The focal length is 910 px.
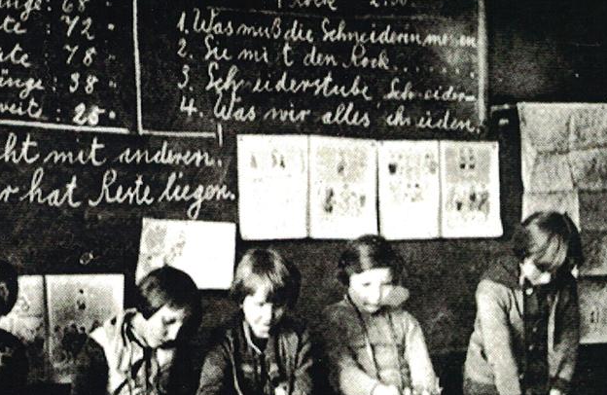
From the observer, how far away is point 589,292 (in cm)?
255

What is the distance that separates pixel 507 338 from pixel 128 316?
1010 millimetres

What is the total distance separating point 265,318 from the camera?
230 cm

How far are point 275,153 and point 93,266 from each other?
54cm

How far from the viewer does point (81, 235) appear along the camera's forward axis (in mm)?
2213

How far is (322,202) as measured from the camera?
237 cm

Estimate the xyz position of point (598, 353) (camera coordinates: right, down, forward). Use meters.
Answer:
(0.83, 0.44, 2.55)

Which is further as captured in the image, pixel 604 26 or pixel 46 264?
pixel 604 26

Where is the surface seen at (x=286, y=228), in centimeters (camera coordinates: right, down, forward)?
(-4, 8, 235)

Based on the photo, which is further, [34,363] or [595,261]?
[595,261]

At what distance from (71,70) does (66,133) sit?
0.51ft

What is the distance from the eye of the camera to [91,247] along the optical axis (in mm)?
2217

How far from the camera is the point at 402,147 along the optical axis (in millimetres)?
2432

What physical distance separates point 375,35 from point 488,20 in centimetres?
33

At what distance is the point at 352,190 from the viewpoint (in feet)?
7.85

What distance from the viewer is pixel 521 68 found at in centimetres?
252

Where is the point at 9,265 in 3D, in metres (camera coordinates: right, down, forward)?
(-0.70, 0.16, 2.16)

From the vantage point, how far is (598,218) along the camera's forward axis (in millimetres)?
2570

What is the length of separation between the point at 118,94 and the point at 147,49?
0.14m

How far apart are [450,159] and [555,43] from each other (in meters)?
0.46
